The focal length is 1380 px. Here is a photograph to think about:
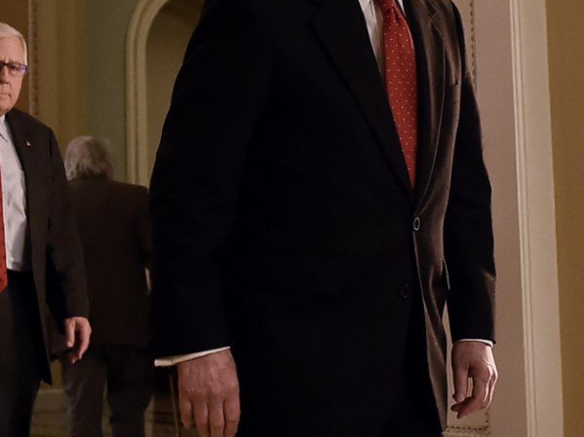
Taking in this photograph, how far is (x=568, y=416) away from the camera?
12.5ft

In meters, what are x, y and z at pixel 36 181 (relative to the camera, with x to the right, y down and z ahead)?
(-0.69, -0.10, 3.68)

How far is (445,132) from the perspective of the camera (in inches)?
79.7

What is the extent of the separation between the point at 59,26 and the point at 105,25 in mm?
1106

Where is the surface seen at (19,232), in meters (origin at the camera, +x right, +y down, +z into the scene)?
(-0.72, 0.04, 3.59)

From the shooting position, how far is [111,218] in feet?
18.1

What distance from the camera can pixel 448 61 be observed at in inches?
80.9

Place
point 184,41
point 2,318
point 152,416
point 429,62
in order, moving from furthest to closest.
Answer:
1. point 184,41
2. point 152,416
3. point 2,318
4. point 429,62

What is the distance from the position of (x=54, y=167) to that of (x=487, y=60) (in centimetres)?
123

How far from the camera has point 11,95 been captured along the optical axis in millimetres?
3606

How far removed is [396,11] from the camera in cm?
199

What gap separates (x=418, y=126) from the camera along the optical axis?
6.47 ft

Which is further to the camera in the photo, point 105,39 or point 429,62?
point 105,39

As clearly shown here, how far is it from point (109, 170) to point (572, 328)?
2390mm

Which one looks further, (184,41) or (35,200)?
(184,41)

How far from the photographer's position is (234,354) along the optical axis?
1874mm

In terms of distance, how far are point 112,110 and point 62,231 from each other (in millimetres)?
6671

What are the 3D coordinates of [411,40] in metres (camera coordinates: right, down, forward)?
(0.17, -0.25, 2.00)

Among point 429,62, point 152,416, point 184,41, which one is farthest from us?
point 184,41

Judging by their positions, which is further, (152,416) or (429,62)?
(152,416)

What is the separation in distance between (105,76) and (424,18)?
8467 millimetres

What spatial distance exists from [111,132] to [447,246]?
27.6 feet

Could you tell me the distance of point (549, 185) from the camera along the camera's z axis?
3.83 meters
